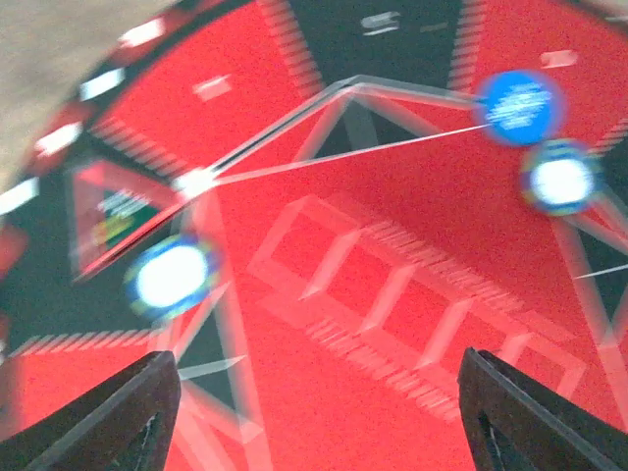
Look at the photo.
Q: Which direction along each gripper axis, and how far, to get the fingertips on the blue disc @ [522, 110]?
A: right: 0.127 m, then up: 0.042 m, then forward: 0.176 m
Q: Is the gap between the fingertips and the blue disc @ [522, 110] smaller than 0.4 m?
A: yes
